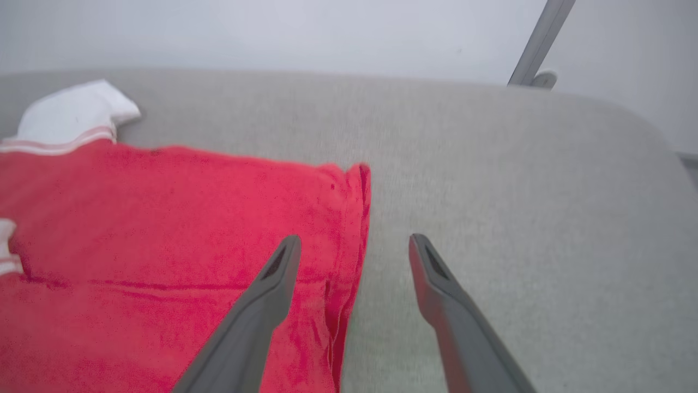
Operator: Of pixel 446,41 and pixel 320,298, is the latter farther from the camera? Format: JSON
Robot: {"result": false}
Operator: From the camera, how far is pixel 362,119, in centimetres? Format: JSON
Robot: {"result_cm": 29.3}
Operator: From the camera's viewpoint, is pixel 621,356 closer in than pixel 145,162? Format: JSON
Robot: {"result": true}
Operator: I need to know if pixel 263,140 is closer than 60 cm to the camera. Format: JSON
Robot: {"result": true}
Operator: how about pixel 642,321, is it farther than 41 cm from the camera
Format: JSON
Robot: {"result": false}
